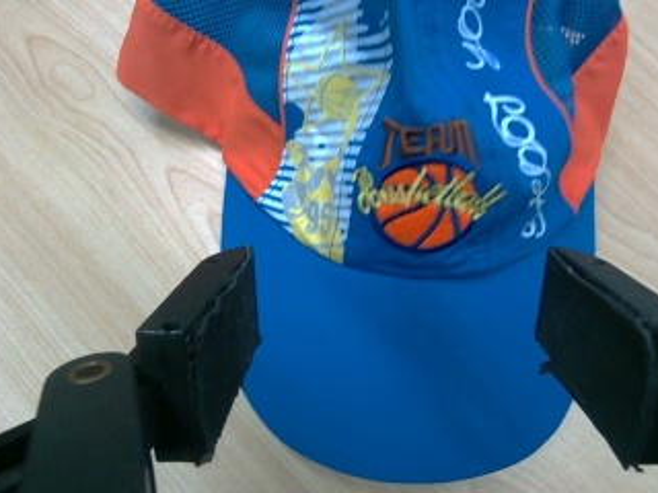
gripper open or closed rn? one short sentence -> The gripper is open, with its jaws spread wide apart.
At what distance from the camera does pixel column 31, row 399 appear? Use m. Digits only. -> 0.177
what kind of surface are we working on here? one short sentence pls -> It's a light surface with a wood-grain look.
Which one's nearer, the blue cap at column 418, row 309 or pixel column 482, row 167? -> pixel column 482, row 167
How distant is the blue cap at column 418, row 309 from pixel column 159, row 74? Use m. Digits only. -> 0.138
How far away from the viewer does pixel column 159, row 74 sit? Use m. Digits only. -> 0.181
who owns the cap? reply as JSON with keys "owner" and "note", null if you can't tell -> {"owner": null, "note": "can't tell who owns the cap from the photo"}
